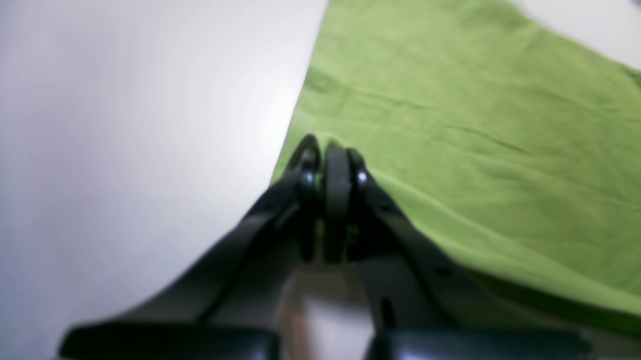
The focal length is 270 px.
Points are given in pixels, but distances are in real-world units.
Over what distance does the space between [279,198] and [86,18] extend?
0.810 feet

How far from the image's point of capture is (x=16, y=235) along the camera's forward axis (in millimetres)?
158

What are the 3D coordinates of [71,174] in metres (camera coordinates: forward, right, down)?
(0.173, -0.164, -0.005)

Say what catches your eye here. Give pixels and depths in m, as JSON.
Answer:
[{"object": "T-shirt", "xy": [475, 124], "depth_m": 0.239}]

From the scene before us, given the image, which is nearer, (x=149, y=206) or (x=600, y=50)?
(x=149, y=206)

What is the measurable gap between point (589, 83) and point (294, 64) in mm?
304

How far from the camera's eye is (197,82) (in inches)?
8.12

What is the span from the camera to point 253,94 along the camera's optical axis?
0.692ft

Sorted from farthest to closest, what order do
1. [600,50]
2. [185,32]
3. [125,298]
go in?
[600,50] → [185,32] → [125,298]

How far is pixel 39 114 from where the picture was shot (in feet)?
0.595

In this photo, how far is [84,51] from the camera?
200 millimetres

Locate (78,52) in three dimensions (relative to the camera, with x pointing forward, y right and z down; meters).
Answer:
(0.199, -0.184, -0.097)

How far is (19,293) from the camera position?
150 mm

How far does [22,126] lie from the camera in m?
0.177

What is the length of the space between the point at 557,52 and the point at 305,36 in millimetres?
265

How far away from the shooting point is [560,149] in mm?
248

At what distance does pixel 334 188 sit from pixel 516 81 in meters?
0.265

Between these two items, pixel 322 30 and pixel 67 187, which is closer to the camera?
pixel 67 187
